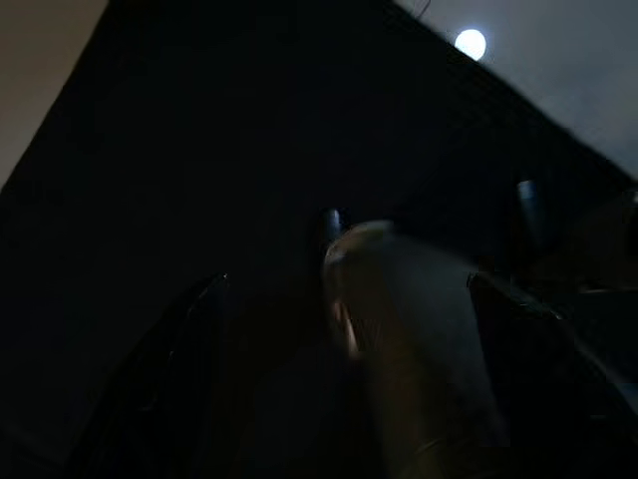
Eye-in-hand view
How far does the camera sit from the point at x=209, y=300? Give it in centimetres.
approximately 9.6 centimetres
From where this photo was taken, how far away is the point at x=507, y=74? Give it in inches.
approximately 24.6 inches
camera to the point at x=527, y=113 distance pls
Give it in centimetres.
approximately 63.6 centimetres
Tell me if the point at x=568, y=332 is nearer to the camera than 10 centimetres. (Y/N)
Y
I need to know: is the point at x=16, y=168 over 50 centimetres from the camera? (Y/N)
Y
